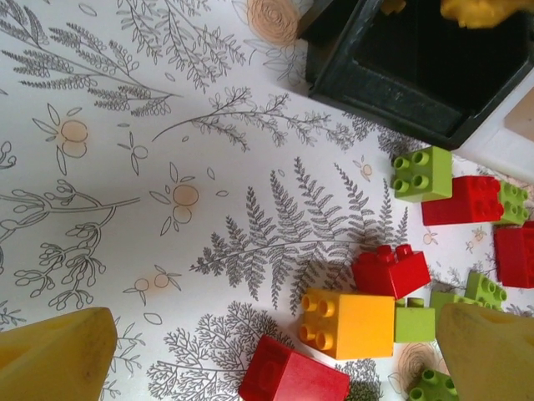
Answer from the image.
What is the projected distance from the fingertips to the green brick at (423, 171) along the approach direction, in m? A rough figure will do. About 0.13 m
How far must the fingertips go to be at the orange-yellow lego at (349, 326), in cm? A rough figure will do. About 8 cm
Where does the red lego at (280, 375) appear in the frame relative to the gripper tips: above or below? Below
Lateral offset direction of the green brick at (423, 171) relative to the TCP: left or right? Right
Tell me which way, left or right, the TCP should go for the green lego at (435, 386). Right
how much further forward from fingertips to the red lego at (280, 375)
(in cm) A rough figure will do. About 3 cm
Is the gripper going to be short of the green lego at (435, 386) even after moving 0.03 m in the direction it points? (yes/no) Yes
